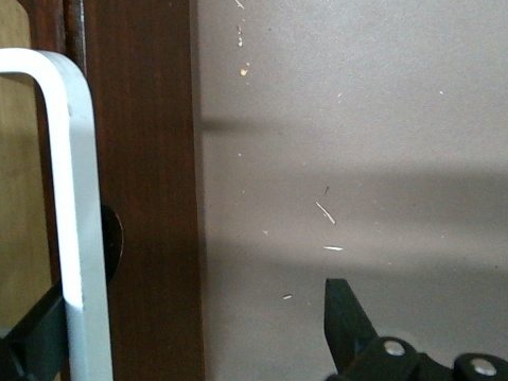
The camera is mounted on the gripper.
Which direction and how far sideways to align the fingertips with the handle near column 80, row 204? 3.6 centimetres to the left, approximately.
